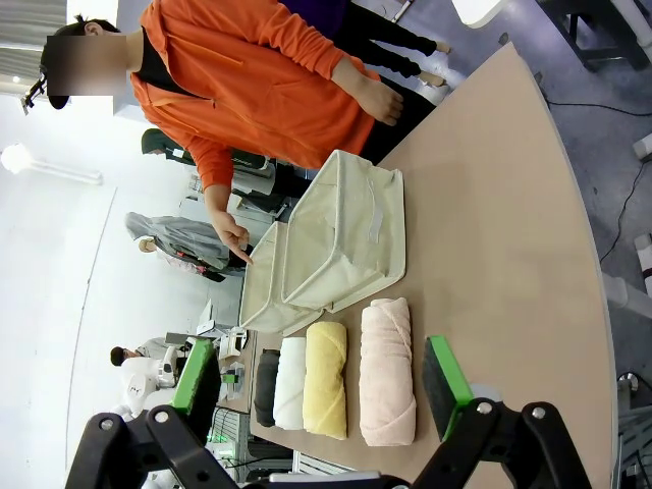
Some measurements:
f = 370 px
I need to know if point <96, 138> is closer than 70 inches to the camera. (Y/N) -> N
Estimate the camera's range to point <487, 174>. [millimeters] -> 464
